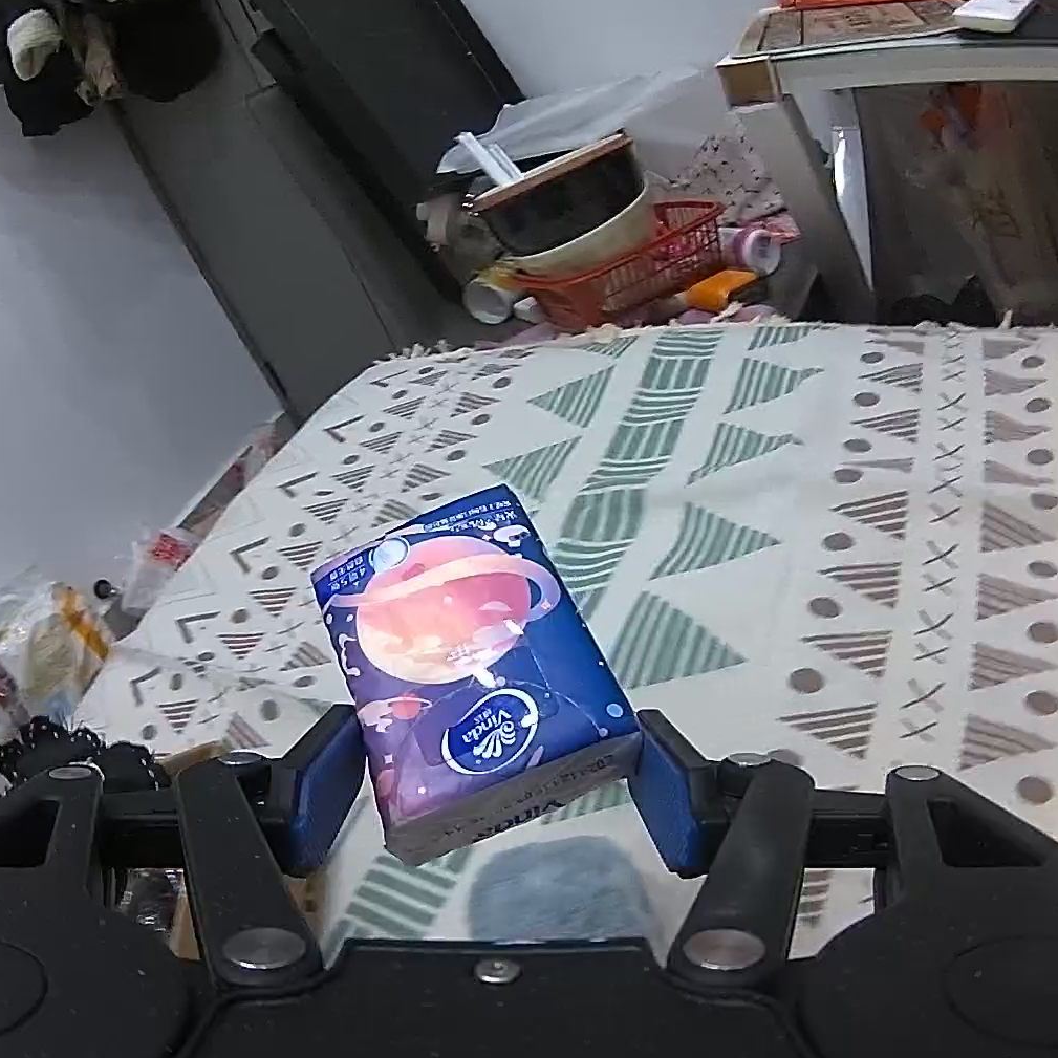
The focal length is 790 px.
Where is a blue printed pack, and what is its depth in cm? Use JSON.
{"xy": [494, 711], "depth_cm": 12.7}
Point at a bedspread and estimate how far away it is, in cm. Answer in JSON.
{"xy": [1007, 559], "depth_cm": 35.7}
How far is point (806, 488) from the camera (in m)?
0.443
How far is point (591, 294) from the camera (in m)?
0.688
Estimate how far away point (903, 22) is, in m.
0.440
